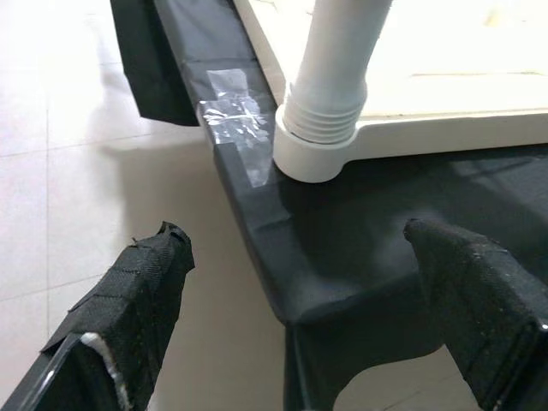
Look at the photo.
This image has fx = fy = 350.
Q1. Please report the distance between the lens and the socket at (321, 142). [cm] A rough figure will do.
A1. Roughly 23 cm

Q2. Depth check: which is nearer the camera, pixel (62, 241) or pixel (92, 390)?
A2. Pixel (92, 390)

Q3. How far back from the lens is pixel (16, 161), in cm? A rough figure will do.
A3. Roughly 102 cm

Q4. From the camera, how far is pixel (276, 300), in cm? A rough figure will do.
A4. Roughly 21 cm

